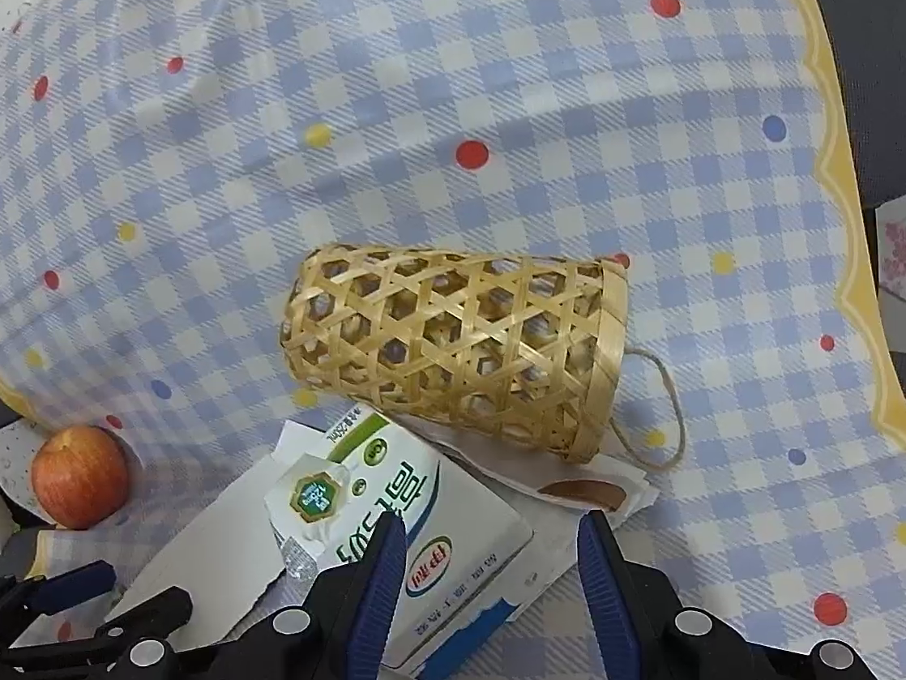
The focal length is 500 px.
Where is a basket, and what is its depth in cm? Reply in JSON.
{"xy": [459, 349], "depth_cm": 17.8}
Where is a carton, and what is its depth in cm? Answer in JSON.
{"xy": [435, 564], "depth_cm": 14.8}
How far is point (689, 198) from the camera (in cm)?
22.5
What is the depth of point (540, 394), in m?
0.179
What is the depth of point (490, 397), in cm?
18.3
